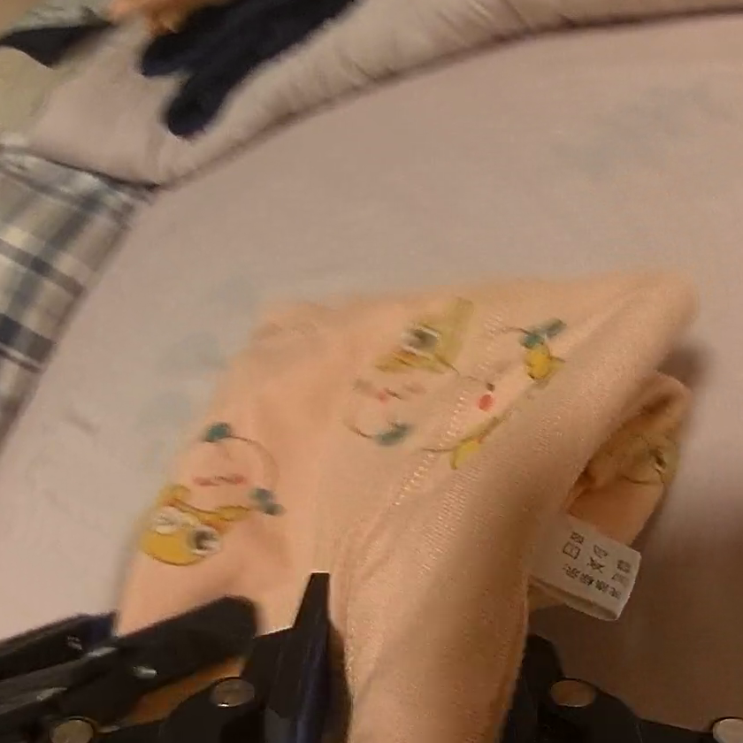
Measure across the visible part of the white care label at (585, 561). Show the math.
Real size: about 1.7 cm
Endpoints: (570, 608), (596, 531)
Size in the image = sqrt((596 - 570)^2 + (608 - 531)^2) = 81 px
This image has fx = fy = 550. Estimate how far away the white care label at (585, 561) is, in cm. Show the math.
Distance = focal length * real size / size in the image = 550 * 1.7 / 81 = 11.5 cm
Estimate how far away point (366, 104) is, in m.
0.380
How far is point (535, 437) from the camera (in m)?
0.105
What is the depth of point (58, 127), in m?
0.531
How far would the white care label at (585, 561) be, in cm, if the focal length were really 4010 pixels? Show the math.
Distance = focal length * real size / size in the image = 4010 * 1.7 / 81 = 84.2 cm
